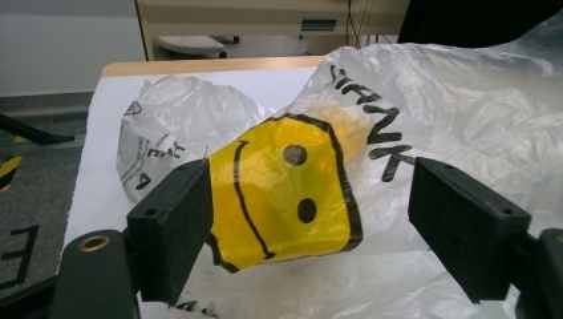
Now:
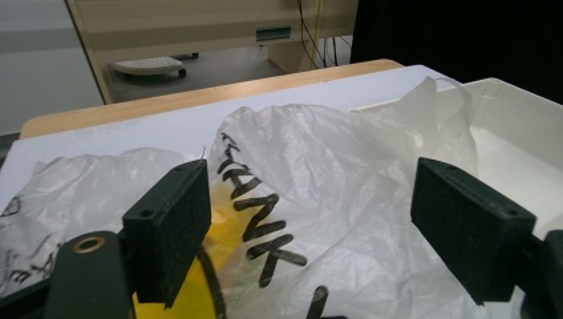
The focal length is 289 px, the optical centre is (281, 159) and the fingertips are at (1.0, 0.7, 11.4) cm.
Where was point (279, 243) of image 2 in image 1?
[399, 150]
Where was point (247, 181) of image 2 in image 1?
[369, 94]
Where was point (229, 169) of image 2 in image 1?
[349, 84]
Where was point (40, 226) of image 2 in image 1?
[160, 125]
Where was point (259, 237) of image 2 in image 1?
[379, 143]
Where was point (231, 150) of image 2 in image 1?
[345, 74]
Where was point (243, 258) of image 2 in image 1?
[366, 158]
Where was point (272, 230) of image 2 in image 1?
[390, 140]
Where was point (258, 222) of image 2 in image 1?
[380, 129]
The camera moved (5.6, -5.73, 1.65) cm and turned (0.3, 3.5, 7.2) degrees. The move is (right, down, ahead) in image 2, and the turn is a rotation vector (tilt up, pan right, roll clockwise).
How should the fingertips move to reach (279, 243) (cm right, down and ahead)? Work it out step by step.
In image 1: (399, 150)
Lens distortion: small
Without the rotation = (399, 150) rotated by (-0.3, -3.5, -7.2) degrees = (377, 138)
Disparity in y = 138 - 243 = -105 px
Pixels from centre = 138 - 159 = -21 px
Depth = (focal length * move down - pixels from centre * move ahead) / disparity = (289 * (-5.73) - (-21) * 1.65) / (-105) = (-1655.97 - (-34.65)) / (-105) = -1621.32 / (-105) = 15.4 cm
Right of the camera = (x - centre x) * depth / focal length = (279 - 281) * 15.4 / 289 = -0.1 cm
Down from the camera = (y - centre y) * depth / focal length = (243 - 159) * 15.4 / 289 = 4.5 cm
From the fingertips = (right, down, depth) - fingertips = (-0.1, 4.5, 15.4) - (1.0, 0.7, 11.4) = (-1.1, 3.8, 4.0) cm
Between the fingers? no
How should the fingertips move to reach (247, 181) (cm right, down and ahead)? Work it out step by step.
In image 1: (369, 94)
Lens distortion: small
Without the rotation = (369, 94) rotated by (-0.3, -3.5, -7.2) degrees = (341, 87)
Disparity in x = 341 - 247 = 94 px
Pixels from centre = 341 - 281 = 60 px
Depth = (focal length * move right - pixels from centre * move ahead) / disparity = (289 * 5.6 - 60 * 1.65) / 94 = (1618.4 - 99) / 94 = 1519.4 / 94 = 16.2 cm
Right of the camera = (x - centre x) * depth / focal length = (247 - 281) * 16.2 / 289 = -1.9 cm
Down from the camera = (y - centre y) * depth / focal length = (181 - 159) * 16.2 / 289 = 1.2 cm
From the fingertips = (right, down, depth) - fingertips = (-1.9, 1.2, 16.2) - (1.0, 0.7, 11.4) = (-2.9, 0.5, 4.8) cm
Between the fingers? no
